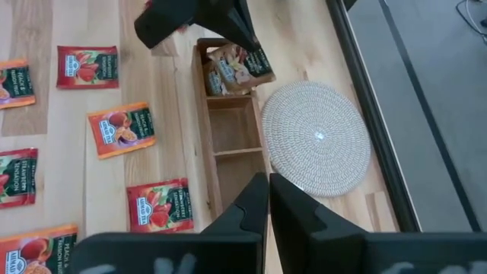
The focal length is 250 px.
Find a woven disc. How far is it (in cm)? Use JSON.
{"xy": [315, 130], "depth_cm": 40.1}
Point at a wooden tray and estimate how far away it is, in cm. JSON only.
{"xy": [230, 129], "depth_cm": 36.5}
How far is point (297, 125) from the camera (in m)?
0.40
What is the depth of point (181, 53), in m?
0.39
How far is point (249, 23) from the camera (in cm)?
28.2
